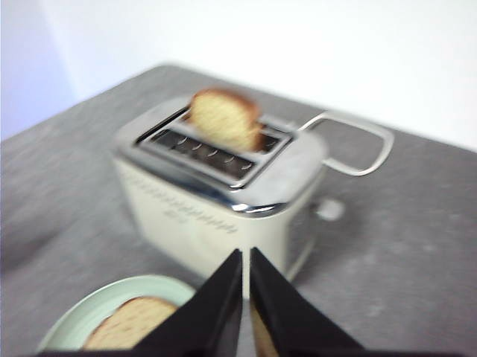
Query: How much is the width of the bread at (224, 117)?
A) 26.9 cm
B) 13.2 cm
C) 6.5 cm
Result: C
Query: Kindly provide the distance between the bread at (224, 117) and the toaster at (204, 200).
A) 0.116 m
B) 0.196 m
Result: A
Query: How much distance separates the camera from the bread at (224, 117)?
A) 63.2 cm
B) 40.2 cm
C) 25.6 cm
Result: B
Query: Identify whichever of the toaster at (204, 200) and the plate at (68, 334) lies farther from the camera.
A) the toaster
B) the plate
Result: B
